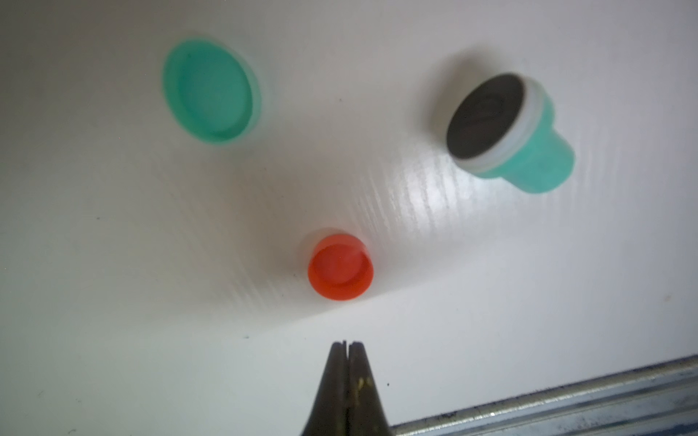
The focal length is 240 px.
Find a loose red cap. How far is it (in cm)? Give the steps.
Location: (341, 267)
Edges: (340, 234), (340, 301)
Apparent size = 301 − 234 = 67 px
True size ≈ 2.8 cm
Distance from the camera = focal length × true size ÷ apparent size = 240 × 2.8 ÷ 67 = 10.0 cm
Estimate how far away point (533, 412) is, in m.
0.152
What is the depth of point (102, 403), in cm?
14.3
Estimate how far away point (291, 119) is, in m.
0.080
